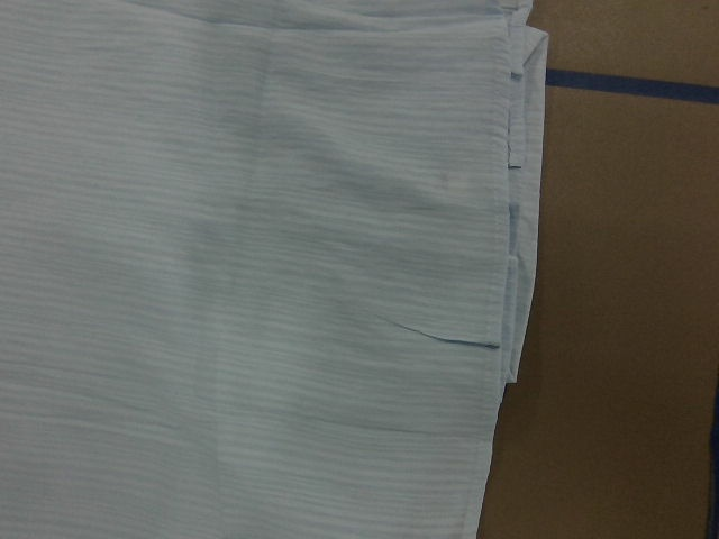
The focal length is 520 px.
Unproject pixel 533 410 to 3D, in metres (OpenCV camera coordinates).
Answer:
(0.095, 0.079, 0.286)

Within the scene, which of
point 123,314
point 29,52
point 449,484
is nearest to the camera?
point 449,484

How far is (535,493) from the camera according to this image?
0.281 m

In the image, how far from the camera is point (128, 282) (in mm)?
309

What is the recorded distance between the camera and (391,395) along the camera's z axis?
28.9 centimetres

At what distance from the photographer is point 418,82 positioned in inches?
12.00

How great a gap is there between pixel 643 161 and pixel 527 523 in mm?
211

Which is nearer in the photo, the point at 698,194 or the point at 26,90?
the point at 698,194

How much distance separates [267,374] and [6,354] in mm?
156

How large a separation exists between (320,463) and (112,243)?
17.8cm

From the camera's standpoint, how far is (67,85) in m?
0.325

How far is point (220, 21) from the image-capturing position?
1.056ft

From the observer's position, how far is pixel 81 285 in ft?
1.021

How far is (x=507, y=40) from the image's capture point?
11.87 inches

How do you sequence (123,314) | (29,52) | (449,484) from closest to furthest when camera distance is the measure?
(449,484) → (123,314) → (29,52)

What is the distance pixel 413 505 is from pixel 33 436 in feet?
0.731

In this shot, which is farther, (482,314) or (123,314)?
(123,314)

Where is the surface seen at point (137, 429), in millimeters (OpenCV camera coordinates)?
(-130, 94, 302)

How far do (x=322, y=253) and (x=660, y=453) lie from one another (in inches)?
8.38

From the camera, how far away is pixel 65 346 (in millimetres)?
308

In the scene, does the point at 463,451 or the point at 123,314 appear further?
the point at 123,314

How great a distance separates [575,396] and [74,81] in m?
0.354

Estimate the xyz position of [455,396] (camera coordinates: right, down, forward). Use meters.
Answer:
(0.052, 0.071, 0.286)
